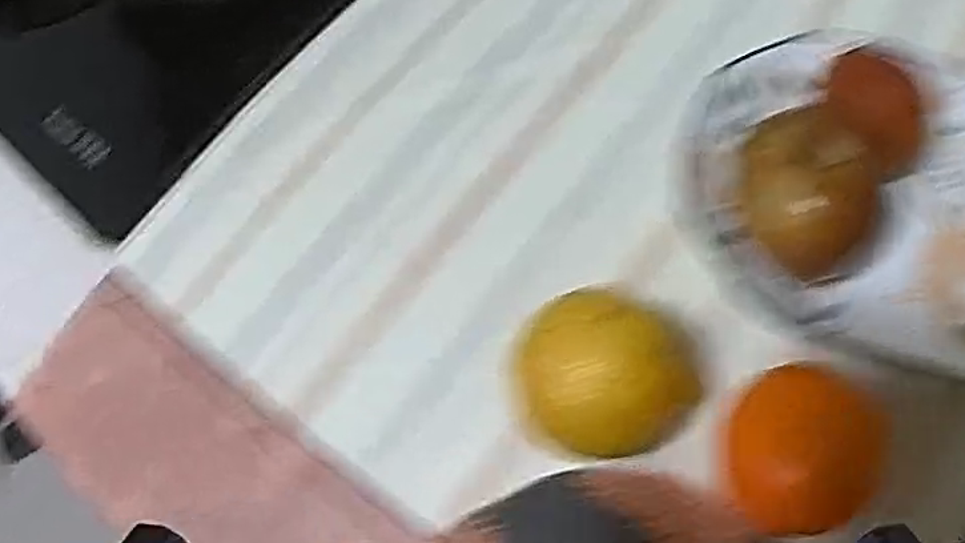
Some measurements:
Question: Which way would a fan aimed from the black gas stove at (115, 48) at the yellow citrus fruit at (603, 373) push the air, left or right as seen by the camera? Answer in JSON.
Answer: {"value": "right"}

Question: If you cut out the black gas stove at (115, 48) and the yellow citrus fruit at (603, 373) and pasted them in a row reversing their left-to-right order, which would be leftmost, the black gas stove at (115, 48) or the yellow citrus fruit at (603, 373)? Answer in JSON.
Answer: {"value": "the yellow citrus fruit"}

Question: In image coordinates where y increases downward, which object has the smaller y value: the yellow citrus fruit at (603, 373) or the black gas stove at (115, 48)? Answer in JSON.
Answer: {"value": "the black gas stove"}

